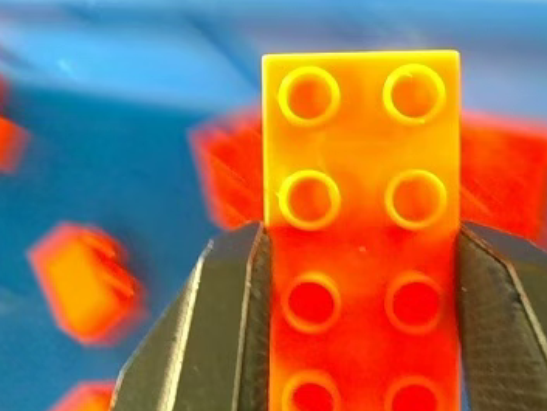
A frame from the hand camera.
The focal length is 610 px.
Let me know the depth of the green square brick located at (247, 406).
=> green square brick not found
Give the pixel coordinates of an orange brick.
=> (364, 239)
